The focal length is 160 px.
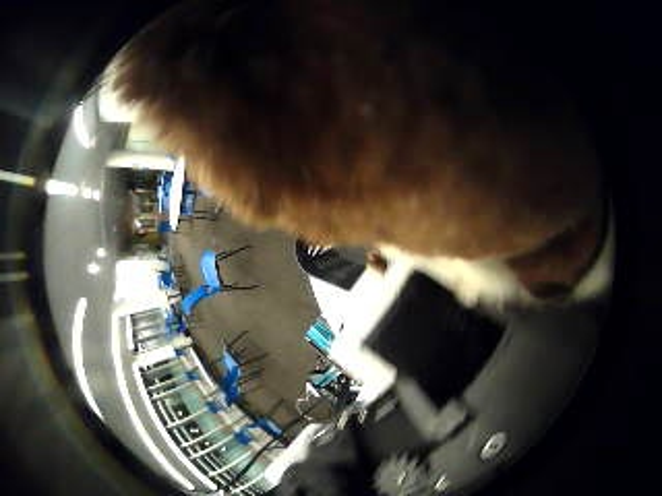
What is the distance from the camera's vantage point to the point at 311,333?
519mm

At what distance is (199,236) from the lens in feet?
9.242

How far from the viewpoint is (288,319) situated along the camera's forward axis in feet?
5.415

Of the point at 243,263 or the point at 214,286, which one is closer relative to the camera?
the point at 214,286

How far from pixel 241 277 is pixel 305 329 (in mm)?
1200

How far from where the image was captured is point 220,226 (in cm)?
228.5

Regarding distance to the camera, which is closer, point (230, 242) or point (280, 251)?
point (280, 251)

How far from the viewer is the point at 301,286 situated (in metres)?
1.530

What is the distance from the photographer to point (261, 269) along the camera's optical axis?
1807mm

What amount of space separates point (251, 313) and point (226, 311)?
0.862 m

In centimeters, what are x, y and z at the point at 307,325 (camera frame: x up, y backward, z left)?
(-85.7, -153.1, 21.5)

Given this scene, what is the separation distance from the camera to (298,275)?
5.020 feet

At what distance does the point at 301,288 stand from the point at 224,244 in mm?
1619

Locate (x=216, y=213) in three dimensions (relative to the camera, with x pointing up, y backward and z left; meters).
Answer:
(0.533, -2.342, 1.941)

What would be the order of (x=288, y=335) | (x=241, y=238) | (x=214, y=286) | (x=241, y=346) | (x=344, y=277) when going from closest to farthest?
(x=344, y=277) → (x=214, y=286) → (x=288, y=335) → (x=241, y=238) → (x=241, y=346)

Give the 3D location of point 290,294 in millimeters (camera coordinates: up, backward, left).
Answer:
(-535, -1601, 394)

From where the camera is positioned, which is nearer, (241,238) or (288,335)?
(288,335)

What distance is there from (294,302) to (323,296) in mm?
1308

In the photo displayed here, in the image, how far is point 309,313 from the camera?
1.505 m

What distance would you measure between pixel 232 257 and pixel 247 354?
5.873 ft

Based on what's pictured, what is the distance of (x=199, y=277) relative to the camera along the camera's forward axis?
2.967 meters

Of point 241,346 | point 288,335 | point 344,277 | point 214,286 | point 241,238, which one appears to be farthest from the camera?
point 241,346

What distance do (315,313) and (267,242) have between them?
3.062 feet
